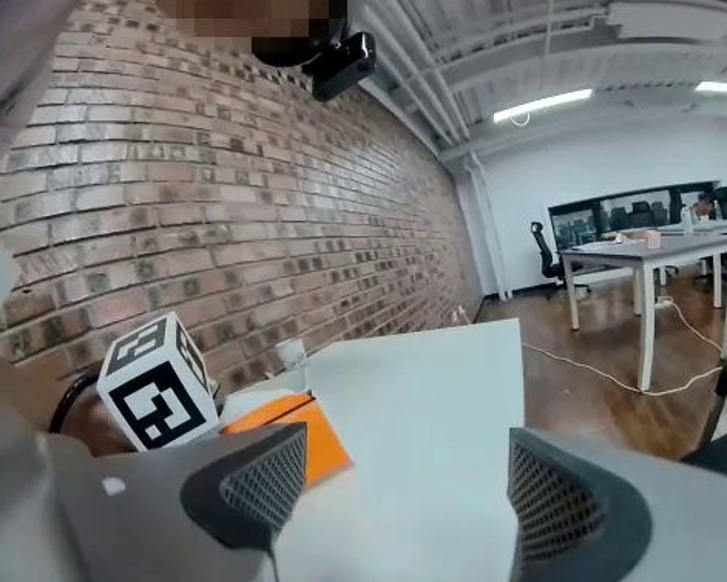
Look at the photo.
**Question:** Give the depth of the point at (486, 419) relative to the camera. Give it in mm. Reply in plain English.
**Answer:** The point at (486, 419) sits about 194 millimeters away.

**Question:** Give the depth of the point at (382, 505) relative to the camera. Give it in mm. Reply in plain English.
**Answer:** The point at (382, 505) sits about 141 millimeters away.

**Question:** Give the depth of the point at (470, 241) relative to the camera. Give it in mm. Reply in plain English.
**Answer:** The point at (470, 241) sits about 2790 millimeters away.

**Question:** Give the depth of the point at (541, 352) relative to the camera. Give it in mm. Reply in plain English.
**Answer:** The point at (541, 352) sits about 1184 millimeters away.

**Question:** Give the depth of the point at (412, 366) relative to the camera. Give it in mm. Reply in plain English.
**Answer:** The point at (412, 366) sits about 385 millimeters away.

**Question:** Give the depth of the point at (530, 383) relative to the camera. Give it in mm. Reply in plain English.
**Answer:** The point at (530, 383) sits about 963 millimeters away.

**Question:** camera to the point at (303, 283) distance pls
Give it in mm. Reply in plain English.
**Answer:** 740 millimeters from the camera.

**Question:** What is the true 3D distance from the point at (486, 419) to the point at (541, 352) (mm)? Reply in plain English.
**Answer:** 1428 millimeters

